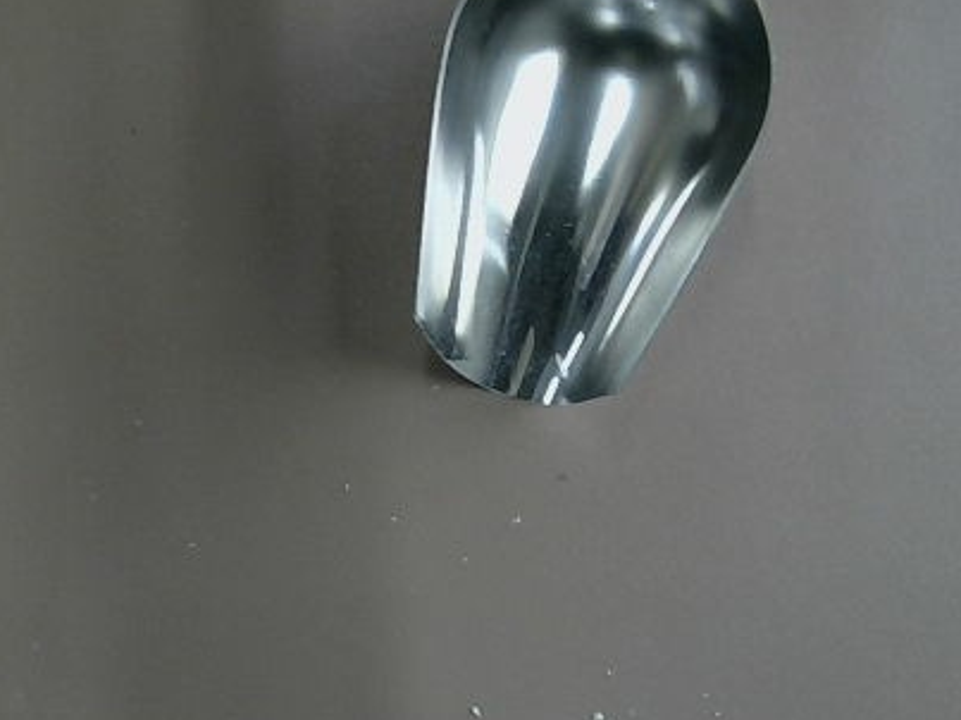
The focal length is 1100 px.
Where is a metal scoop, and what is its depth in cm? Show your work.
Position in the image: (602, 96)
Endpoints: (440, 88), (762, 125)
Size in the image = sqrt((762 - 440)**2 + (125 - 88)**2) = 324 px
Physical size ~ 9.6 cm
Depth = focal length * physical size / size in the image = 1100 * 9.6 / 324 = 32.6 cm
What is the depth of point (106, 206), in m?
0.366
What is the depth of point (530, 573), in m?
0.356
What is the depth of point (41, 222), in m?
0.367
